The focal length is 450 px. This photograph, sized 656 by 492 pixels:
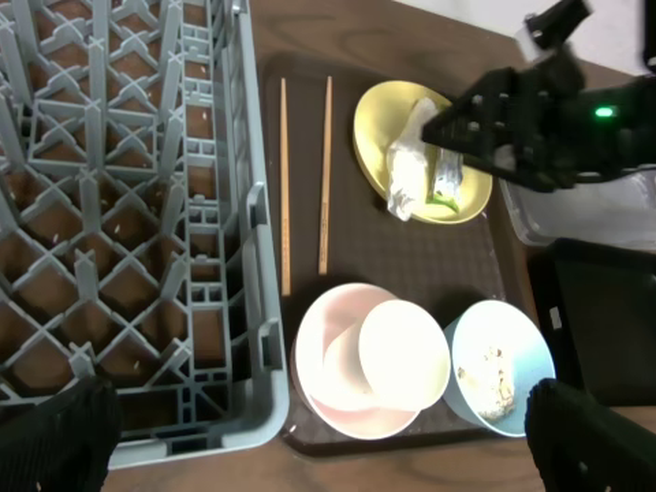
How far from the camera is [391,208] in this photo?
456mm

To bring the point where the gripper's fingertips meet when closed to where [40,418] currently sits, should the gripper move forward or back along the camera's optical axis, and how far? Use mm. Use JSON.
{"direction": "back", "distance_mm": 22}

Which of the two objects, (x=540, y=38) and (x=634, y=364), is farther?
(x=634, y=364)

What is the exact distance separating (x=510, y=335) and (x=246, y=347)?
0.273 metres

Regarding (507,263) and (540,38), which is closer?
(540,38)

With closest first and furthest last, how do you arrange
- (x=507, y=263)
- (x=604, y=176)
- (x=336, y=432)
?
(x=604, y=176) → (x=336, y=432) → (x=507, y=263)

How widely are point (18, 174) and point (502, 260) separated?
1.573 ft

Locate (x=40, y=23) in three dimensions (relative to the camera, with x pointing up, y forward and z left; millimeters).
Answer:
(193, 376, 250)

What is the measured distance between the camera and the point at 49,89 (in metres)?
0.352

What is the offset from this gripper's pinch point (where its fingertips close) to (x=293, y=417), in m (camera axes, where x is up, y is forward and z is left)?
(-0.103, 0.259, 0.025)

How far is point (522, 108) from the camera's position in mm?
310

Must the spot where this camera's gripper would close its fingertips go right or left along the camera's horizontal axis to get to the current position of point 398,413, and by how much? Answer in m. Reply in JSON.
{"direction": "right", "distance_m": 0.063}

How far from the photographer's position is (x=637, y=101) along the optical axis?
281mm

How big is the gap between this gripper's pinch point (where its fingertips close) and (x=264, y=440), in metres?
0.170

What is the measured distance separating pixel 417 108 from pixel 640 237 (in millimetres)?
371

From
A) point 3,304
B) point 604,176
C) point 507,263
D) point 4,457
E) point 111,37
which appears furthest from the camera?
point 507,263

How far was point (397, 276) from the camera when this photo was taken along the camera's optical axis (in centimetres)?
44.7

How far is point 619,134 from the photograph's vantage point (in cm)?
28.8

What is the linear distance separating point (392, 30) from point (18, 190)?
1.591 feet

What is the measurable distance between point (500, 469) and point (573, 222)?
29.5 cm

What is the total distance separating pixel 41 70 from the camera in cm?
36.1

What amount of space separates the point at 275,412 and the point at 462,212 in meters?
0.340

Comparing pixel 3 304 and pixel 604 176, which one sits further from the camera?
pixel 604 176

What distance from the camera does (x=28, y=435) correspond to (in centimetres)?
6.9

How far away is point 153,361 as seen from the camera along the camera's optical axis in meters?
0.318

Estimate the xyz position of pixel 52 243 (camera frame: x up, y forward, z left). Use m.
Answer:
(0.002, 0.322, 0.204)

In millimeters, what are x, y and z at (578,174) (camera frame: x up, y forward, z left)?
(52, 327, -183)
